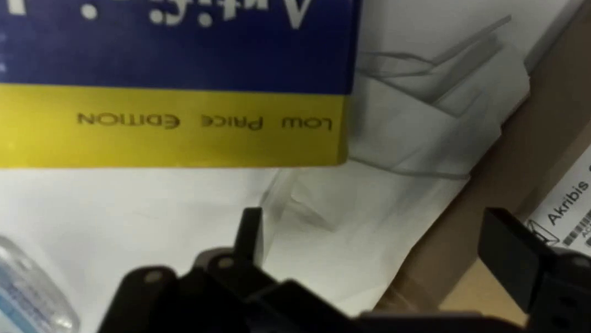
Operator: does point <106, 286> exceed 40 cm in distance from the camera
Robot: nope
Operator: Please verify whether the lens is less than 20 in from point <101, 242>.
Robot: yep
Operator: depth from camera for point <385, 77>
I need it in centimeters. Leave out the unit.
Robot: 17.6
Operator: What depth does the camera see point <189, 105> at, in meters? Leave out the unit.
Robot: 0.123
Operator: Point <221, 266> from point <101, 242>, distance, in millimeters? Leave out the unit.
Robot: 92
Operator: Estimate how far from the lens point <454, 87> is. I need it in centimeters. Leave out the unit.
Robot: 17.6
